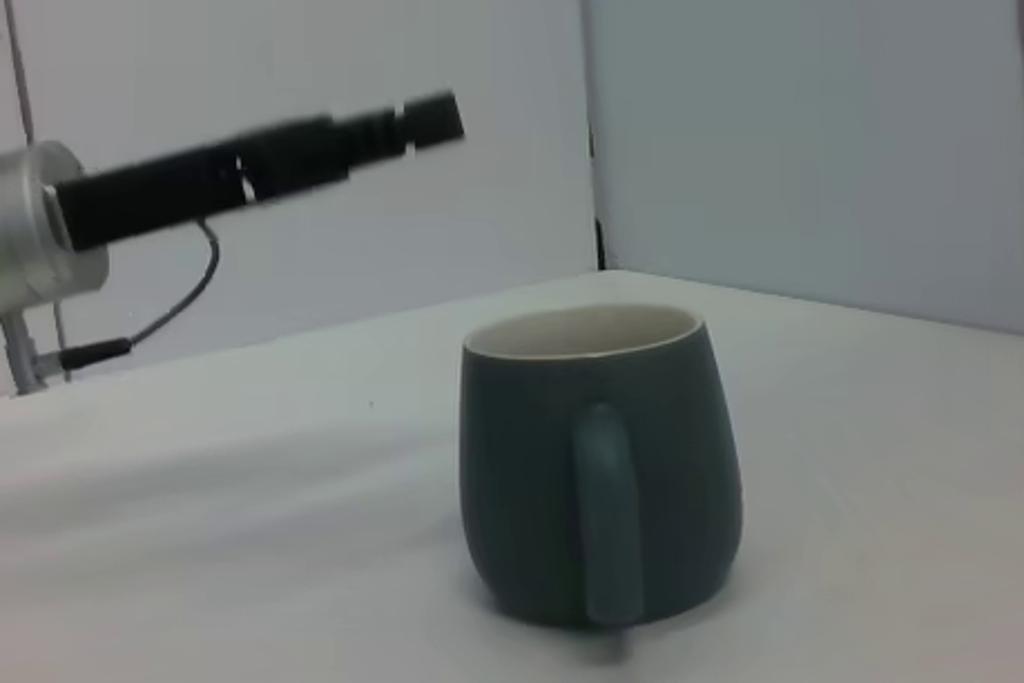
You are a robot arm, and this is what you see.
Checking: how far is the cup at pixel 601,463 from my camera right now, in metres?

0.415 metres

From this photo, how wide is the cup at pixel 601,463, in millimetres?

93 millimetres

